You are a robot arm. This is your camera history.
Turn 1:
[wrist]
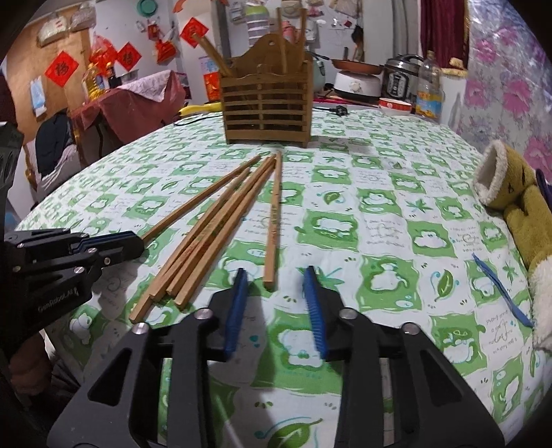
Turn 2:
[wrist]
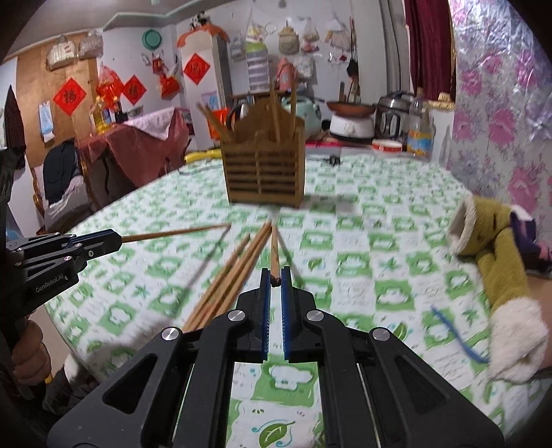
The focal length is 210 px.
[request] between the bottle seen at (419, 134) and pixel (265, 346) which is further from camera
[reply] bottle seen at (419, 134)
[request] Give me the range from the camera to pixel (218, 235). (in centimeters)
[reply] 31.2
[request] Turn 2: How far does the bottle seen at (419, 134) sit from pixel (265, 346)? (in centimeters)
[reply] 85.4
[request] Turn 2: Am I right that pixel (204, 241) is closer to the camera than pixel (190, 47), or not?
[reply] yes
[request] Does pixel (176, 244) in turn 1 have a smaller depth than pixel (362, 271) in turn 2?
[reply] yes
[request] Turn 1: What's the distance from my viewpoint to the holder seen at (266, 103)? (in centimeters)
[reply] 28.9
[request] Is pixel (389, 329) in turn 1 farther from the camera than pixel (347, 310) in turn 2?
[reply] no
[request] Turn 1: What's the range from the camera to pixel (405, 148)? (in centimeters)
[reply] 30.7
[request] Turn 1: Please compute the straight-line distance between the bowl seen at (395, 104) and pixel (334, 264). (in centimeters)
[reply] 69.2
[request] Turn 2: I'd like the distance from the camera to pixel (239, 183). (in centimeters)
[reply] 39.0
